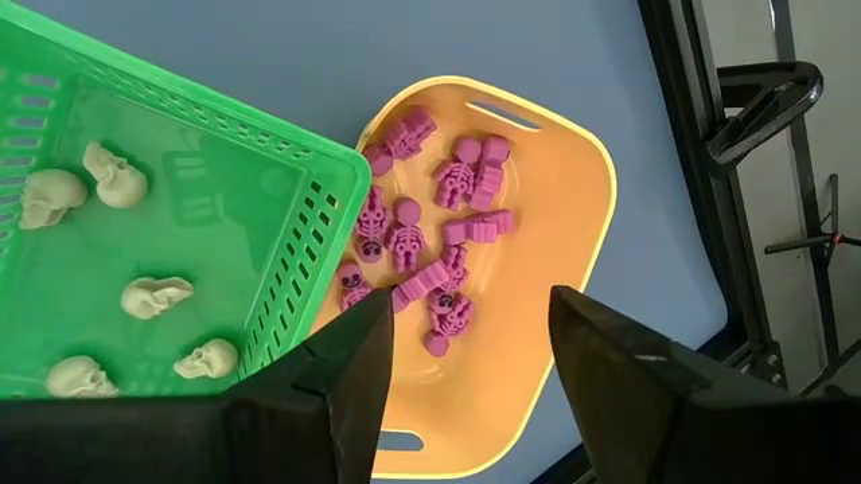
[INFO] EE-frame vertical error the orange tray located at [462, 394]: down: 4 inches
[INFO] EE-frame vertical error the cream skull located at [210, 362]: down: 2 inches
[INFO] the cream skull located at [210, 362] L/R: left
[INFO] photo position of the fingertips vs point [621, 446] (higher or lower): higher
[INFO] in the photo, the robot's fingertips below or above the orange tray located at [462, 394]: above
